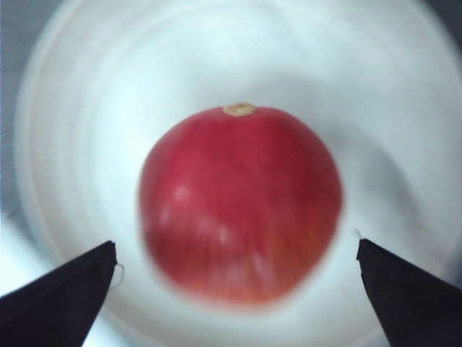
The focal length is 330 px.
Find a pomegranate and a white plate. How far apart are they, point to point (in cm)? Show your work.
Pomegranate: at (242, 202), depth ≈ 9.7 cm
White plate: at (404, 116), depth ≈ 14.5 cm
Difference across the image ≈ 8.0 cm
Depth difference = 14.5 - 9.7 = 4.8 cm
Straight-line distance = sqrt(difference across the image^2 + depth difference^2) = sqrt(8.0^2 + 4.8^2) = 9.3 cm
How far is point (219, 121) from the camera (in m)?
0.106
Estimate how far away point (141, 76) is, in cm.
15.8
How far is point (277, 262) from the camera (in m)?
0.102
